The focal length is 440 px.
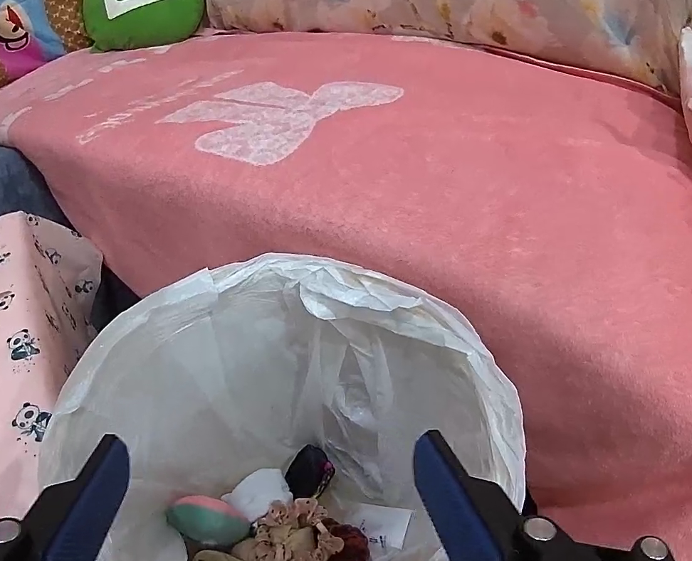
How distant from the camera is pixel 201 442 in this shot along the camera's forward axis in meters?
0.34

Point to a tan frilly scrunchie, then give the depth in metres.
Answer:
(292, 534), 0.329 metres

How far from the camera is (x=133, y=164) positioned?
42.0cm

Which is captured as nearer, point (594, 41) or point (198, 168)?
point (198, 168)

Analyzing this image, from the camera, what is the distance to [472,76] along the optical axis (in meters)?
0.60

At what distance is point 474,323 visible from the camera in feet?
0.89

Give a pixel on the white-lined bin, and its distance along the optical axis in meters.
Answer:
(198, 348), 0.305 meters

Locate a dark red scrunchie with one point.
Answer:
[345,558]

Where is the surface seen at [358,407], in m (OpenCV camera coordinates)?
(0.011, 0.100, 0.342)

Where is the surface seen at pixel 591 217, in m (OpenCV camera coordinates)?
(0.205, -0.056, 0.325)

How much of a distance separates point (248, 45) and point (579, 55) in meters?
0.66

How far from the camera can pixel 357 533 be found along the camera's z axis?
331mm

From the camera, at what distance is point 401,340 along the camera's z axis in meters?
0.28

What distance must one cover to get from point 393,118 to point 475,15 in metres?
0.50

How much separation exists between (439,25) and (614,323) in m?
0.79

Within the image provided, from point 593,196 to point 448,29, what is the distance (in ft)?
2.08

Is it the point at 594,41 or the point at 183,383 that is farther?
the point at 594,41

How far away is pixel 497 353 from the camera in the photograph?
272 mm

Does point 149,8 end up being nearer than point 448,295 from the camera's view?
No

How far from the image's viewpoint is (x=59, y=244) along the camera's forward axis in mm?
518
